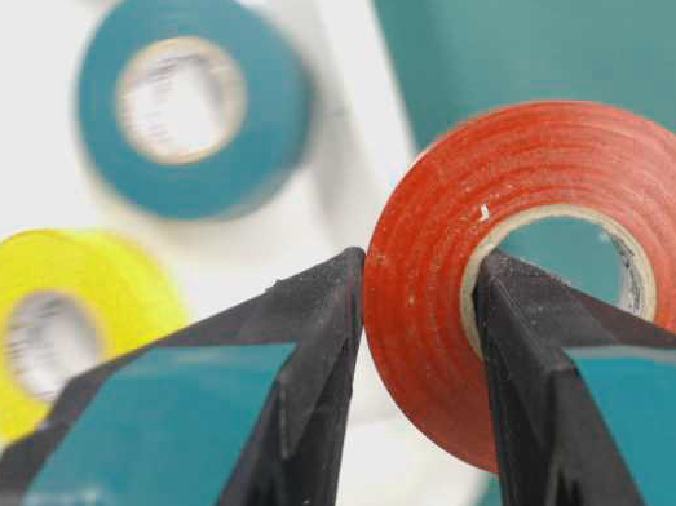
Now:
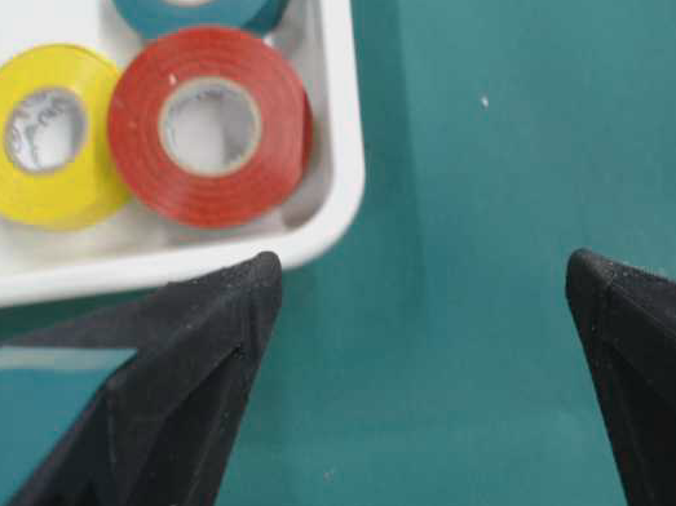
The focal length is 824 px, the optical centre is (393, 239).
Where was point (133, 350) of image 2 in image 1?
on the gripper
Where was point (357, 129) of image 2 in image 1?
hidden
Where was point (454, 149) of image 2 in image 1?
hidden
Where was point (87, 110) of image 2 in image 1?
[91, 320]
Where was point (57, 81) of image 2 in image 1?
[46, 285]
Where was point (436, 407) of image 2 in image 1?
out of view
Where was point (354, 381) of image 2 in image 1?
out of view
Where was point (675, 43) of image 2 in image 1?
out of view
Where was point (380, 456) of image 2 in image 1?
out of view
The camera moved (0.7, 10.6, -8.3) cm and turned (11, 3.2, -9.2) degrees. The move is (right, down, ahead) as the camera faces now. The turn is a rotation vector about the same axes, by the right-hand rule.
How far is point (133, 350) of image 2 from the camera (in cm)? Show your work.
Match in image 1: it moves with the camera, so can't triangulate
Depth by eye: about 9.1 cm
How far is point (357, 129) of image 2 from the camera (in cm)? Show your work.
Match in image 1: hidden, so can't triangulate
Depth by eye: about 28.0 cm
